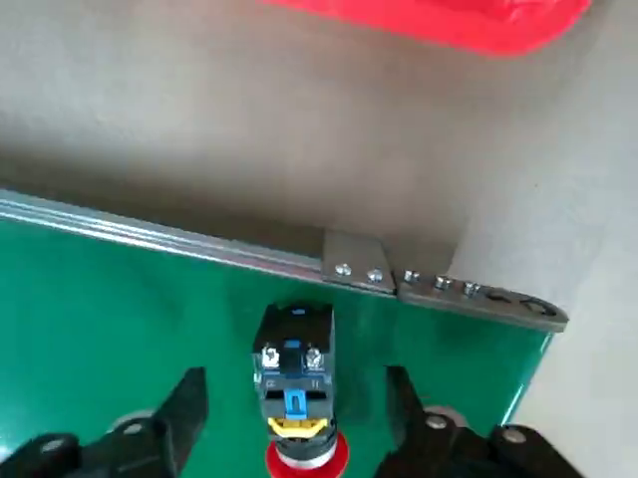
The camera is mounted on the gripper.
- A vertical line starts at the photo's centre and slides sideways. To cross the green tray located at (107,319) before reaching a side edge, which way should it slide, left or right?
a: right
b: left
- b
- Would a small pan to the left move the green tray located at (107,319) closer to the edge of the picture?
a: yes
b: no
- b
- If the red tray located at (496,27) were nudged away from the picture's centre line, which way would it travel, left or right?
a: right
b: left
- a
